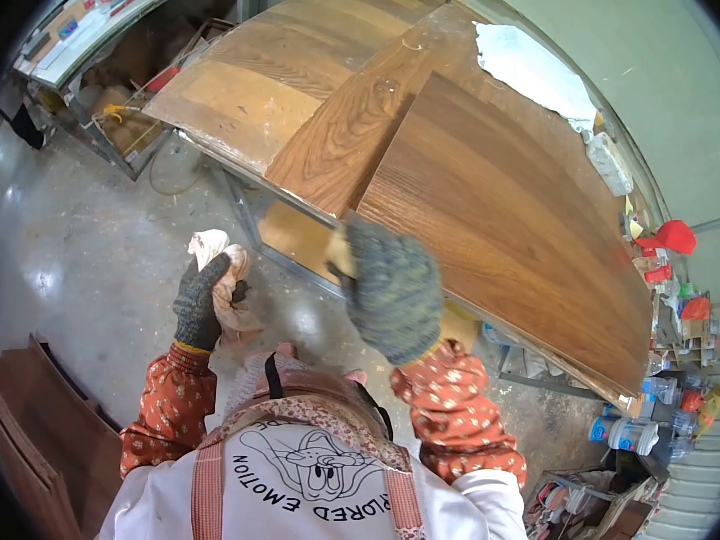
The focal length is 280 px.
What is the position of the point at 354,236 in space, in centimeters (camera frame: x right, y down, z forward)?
(-0.5, -2.7, 22.2)

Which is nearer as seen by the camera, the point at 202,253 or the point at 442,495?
the point at 442,495

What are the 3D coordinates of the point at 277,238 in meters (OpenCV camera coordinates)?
(-0.369, -0.140, 1.191)

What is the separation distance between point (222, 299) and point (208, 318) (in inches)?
1.44

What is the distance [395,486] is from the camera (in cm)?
17.5

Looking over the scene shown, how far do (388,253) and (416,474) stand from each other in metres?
0.205

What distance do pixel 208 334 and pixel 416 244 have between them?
26.7 cm

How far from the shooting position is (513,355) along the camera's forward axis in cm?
145.2

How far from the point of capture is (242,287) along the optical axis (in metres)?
0.357

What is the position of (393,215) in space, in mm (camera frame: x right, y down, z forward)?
(37, -61, 302)

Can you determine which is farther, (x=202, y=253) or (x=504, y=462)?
(x=202, y=253)

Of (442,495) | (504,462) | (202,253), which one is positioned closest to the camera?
(442,495)

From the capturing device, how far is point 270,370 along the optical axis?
0.445m

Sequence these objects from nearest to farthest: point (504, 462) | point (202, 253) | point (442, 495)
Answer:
1. point (442, 495)
2. point (504, 462)
3. point (202, 253)

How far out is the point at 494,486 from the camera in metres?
0.187

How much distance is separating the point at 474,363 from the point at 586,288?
309mm

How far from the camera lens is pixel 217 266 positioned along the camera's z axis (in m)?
0.308

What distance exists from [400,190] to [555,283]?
0.935 feet

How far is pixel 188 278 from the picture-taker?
1.002 ft

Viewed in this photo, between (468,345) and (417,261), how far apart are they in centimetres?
136.1

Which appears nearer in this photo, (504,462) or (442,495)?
(442,495)

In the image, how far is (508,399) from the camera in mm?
1441

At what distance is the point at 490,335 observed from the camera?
4.454 ft
